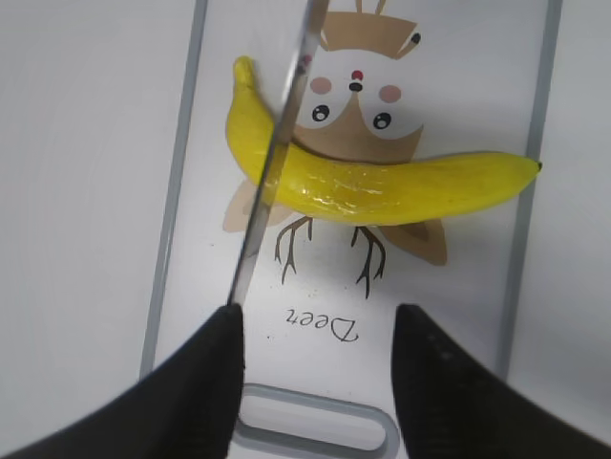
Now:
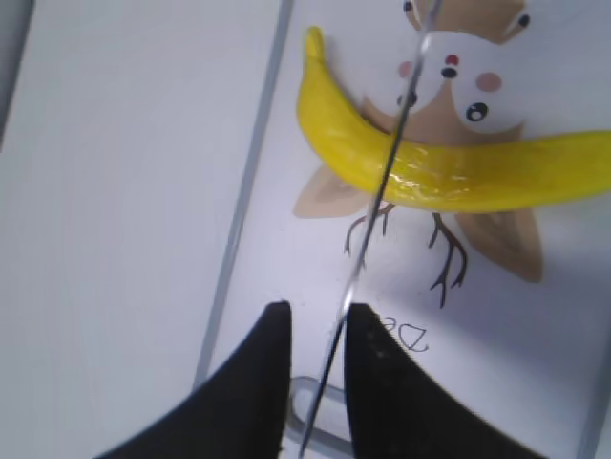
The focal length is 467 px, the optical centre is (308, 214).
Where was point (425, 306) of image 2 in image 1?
[352, 299]
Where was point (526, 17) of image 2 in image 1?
[417, 35]
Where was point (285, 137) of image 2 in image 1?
[207, 153]
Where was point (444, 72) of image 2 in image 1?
[351, 86]
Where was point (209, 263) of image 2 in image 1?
[140, 284]
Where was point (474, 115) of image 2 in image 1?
[379, 123]
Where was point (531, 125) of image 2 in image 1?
[429, 129]
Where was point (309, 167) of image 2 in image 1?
[234, 181]
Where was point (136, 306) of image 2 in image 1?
[64, 336]
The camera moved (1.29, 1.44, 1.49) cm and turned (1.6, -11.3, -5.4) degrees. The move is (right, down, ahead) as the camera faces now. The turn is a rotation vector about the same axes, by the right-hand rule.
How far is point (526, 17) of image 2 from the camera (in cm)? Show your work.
Match in image 1: (417, 35)
Lens distortion: small
Without the rotation = (417, 35) rotated by (-1.6, 11.3, 5.4) degrees = (536, 54)
Parallax in y = 54 - 17 = 37 px
Pixels from centre = 54 - 214 = -160 px
Depth = (focal length × move down - pixels from centre × move ahead) / parallax = (467 × 1.44 - (-160) × 1.49) / 37 = (672.48 - (-238.4)) / 37 = 910.88 / 37 = 24.6 cm
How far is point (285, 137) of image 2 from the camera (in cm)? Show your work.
Match in image 1: (207, 153)
Lens distortion: small
Without the rotation = (207, 153) rotated by (-1.6, 11.3, 5.4) degrees = (306, 163)
Parallax in y = 163 - 137 = 26 px
Pixels from centre = 163 - 214 = -51 px
Depth = (focal length × move down - pixels from centre × move ahead) / parallax = (467 × 1.44 - (-51) × 1.49) / 26 = (672.48 - (-75.99)) / 26 = 748.47 / 26 = 28.8 cm
